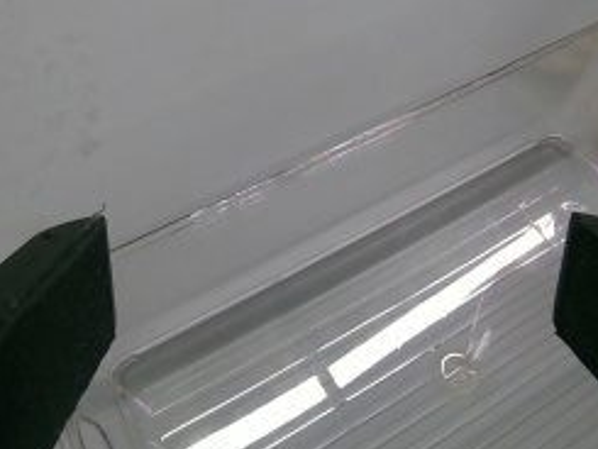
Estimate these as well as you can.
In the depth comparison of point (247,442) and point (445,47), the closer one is point (247,442).
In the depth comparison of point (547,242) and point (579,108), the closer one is point (547,242).
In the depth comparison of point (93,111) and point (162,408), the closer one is point (162,408).
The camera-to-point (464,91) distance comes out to 30.1 centimetres.
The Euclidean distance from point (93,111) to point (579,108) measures 27.2 centimetres.
